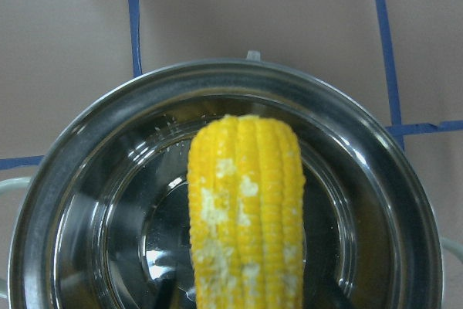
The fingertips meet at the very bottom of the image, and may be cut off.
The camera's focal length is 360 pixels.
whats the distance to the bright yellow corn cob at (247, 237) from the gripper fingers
0.026 metres
